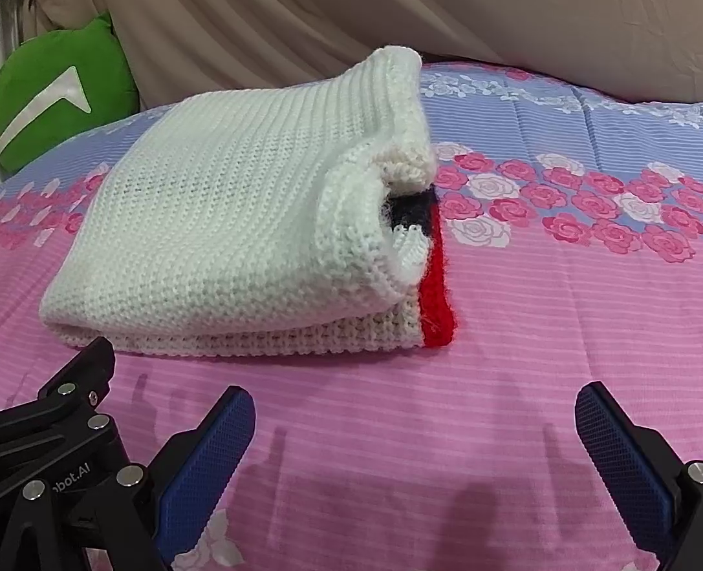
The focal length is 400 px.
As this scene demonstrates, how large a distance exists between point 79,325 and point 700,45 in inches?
27.53

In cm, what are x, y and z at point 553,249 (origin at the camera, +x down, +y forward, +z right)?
(-2.1, 20.8, 11.5)

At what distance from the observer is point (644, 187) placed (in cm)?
24.1

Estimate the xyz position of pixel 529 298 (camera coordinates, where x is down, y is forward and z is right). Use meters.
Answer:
(0.007, 0.186, 0.088)

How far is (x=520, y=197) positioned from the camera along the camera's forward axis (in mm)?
250

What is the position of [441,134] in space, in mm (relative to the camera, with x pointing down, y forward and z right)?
(-136, 335, 78)

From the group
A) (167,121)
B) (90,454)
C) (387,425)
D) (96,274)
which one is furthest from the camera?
(167,121)

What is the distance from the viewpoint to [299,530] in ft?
0.405

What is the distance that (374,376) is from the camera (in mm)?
168

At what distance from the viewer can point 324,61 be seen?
0.532 metres

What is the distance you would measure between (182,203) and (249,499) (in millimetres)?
147

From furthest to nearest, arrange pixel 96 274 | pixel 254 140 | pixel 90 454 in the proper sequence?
pixel 254 140 > pixel 96 274 > pixel 90 454

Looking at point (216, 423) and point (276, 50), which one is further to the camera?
point (276, 50)

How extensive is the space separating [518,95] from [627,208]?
0.217m

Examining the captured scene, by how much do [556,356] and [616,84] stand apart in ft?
1.535

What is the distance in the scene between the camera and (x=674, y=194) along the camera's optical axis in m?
0.231

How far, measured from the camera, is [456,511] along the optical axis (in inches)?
4.75

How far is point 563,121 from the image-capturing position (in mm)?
331

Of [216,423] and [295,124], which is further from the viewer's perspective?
[295,124]

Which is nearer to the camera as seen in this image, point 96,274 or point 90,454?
point 90,454

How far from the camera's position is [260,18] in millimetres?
487

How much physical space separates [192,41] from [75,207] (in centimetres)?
35.8

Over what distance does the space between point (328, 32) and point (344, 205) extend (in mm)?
501
